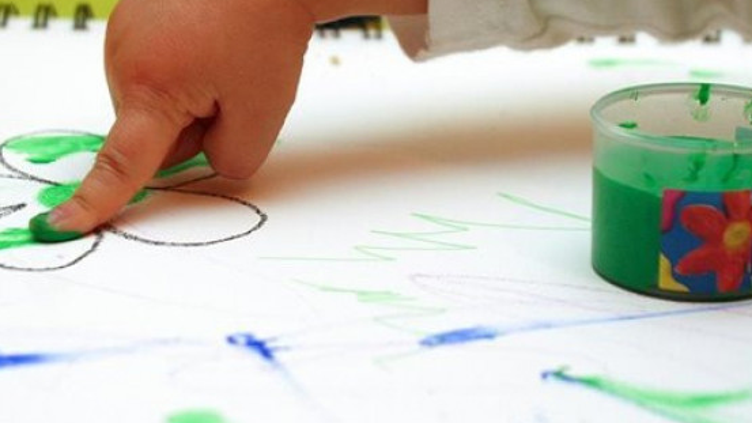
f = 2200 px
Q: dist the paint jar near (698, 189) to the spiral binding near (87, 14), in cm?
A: 32.2 cm.
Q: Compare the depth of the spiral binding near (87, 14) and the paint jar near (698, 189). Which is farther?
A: The spiral binding.
